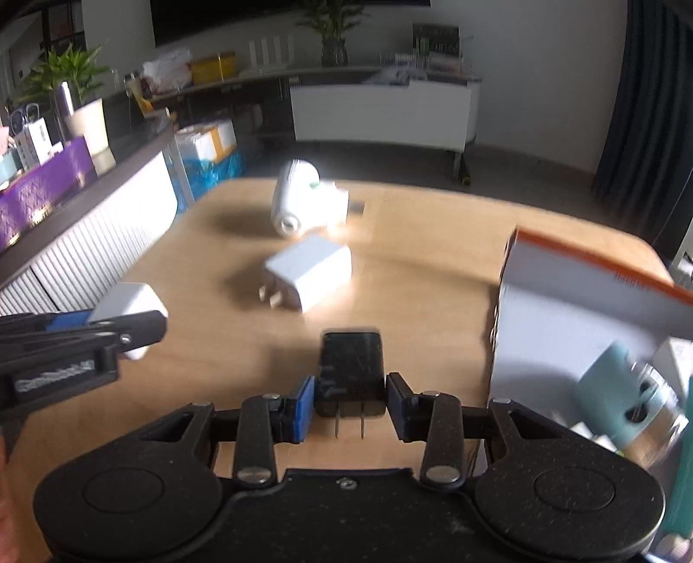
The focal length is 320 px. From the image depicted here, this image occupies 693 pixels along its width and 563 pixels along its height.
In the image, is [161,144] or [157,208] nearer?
[161,144]

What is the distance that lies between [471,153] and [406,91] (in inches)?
24.15

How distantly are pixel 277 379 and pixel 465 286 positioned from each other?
14.1cm

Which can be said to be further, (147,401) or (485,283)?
(485,283)

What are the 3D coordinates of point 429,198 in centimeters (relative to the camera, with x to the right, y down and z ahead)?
(7.9, -10.7, 30.6)

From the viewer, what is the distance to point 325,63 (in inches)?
37.02

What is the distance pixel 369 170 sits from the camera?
45.36 inches

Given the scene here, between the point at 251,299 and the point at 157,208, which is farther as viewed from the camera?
the point at 157,208

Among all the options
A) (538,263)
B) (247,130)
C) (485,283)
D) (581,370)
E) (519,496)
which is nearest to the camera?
(519,496)

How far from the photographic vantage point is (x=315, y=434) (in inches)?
5.90

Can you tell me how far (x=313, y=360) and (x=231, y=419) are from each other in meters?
0.096

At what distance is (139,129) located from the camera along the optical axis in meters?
0.480

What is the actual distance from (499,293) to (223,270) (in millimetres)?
209

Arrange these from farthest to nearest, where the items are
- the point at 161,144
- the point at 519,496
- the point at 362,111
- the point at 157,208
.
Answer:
the point at 362,111, the point at 157,208, the point at 161,144, the point at 519,496

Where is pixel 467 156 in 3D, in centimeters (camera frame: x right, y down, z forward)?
(51.4, -65.9, 126.0)

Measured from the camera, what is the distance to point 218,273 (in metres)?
0.241

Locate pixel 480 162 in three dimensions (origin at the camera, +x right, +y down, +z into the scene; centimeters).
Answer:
(56.3, -62.2, 123.3)

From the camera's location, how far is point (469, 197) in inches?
12.09

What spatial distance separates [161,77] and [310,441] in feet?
4.725

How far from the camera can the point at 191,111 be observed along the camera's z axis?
41.09 inches

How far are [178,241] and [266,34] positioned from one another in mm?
1285

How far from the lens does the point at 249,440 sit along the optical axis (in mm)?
68

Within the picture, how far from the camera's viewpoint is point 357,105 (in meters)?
0.862
